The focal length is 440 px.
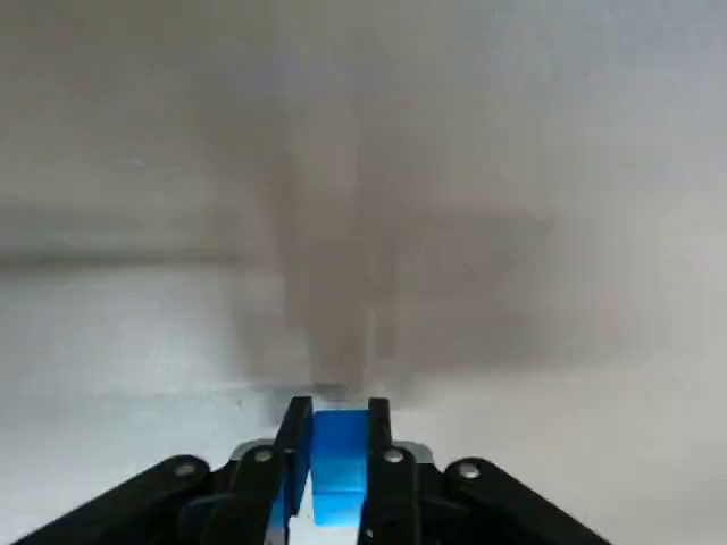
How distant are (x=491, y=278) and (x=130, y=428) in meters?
0.15

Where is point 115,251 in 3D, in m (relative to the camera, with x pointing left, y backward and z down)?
(0.079, -0.139, -0.009)

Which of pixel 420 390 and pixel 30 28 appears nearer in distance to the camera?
pixel 30 28

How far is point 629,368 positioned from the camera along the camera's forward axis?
0.18 meters

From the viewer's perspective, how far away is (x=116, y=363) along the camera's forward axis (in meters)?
0.16

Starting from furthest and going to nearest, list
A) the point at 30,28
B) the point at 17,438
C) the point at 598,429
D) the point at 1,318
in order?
the point at 598,429 > the point at 17,438 > the point at 1,318 > the point at 30,28

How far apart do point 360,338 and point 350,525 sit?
0.201ft

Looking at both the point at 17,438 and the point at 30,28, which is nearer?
the point at 30,28

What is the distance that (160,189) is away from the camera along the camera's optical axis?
13.2 centimetres

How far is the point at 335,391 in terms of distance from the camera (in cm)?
17.1

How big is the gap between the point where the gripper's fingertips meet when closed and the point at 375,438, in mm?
39

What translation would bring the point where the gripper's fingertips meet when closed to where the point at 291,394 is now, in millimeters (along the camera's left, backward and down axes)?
(20, -15, -6)

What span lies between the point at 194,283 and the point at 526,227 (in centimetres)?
11.3

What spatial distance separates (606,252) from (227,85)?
13.7 centimetres

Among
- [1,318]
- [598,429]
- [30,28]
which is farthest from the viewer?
[598,429]

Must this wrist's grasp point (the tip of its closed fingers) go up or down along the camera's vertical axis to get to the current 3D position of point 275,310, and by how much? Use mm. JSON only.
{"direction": "up", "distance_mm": 40}

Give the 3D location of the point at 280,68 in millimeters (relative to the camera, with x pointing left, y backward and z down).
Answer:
(24, -121, -58)

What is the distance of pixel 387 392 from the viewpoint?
6.85 inches

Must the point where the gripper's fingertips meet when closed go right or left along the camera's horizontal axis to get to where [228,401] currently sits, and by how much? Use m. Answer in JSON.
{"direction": "left", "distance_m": 0.044}

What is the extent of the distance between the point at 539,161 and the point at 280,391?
0.12 metres

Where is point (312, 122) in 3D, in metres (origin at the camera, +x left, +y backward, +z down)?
(0.015, -0.128, -0.046)

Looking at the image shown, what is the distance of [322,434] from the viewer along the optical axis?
0.14 metres

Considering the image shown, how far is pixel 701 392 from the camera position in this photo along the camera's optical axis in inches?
7.60

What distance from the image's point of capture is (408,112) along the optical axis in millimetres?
129

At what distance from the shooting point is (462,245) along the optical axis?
0.491 feet

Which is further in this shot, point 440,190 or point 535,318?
point 535,318

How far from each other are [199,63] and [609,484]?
247mm
